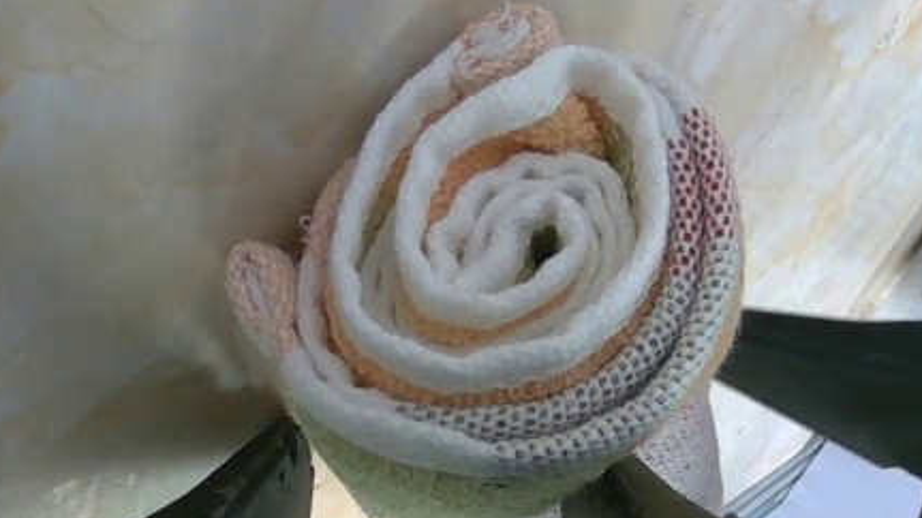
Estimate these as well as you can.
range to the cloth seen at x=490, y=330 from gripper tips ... 49 millimetres
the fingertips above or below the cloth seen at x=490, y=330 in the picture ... below
